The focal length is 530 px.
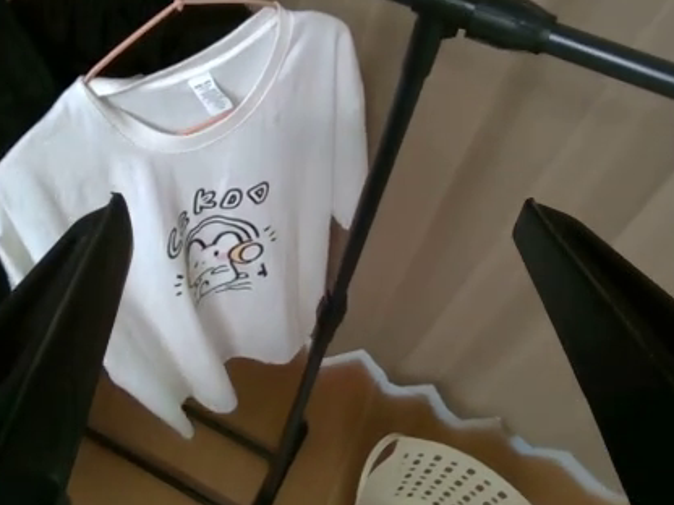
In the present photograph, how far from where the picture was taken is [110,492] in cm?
113.6

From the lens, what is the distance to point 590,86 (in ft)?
2.40

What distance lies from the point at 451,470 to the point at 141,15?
1048mm

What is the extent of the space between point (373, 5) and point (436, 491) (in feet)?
3.29

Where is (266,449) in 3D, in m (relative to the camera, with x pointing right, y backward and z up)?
(-0.174, -1.280, -0.484)

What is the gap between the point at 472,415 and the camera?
1531 millimetres

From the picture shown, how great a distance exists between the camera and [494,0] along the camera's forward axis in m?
0.33

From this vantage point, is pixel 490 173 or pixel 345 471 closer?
pixel 490 173

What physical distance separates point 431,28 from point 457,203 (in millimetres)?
643

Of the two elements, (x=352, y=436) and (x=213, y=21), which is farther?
(x=352, y=436)

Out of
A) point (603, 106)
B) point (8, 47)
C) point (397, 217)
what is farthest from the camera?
point (397, 217)

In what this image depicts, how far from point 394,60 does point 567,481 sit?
1215 millimetres

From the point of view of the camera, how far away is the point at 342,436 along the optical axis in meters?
1.38

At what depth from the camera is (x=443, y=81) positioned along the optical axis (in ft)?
2.58

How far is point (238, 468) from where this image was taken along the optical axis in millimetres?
1255

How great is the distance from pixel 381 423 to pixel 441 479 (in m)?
0.28

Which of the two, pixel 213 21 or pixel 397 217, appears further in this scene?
pixel 397 217

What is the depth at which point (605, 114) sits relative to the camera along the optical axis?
75.9cm

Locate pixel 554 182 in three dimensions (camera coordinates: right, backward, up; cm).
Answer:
(34.8, -87.5, 11.4)

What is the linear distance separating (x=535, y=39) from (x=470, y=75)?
0.46 meters

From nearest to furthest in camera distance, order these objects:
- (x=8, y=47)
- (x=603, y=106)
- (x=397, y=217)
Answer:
(x=8, y=47)
(x=603, y=106)
(x=397, y=217)

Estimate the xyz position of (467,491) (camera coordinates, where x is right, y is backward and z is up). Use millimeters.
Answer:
(267, -1116, -495)

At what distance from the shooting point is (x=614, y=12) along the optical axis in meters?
0.65
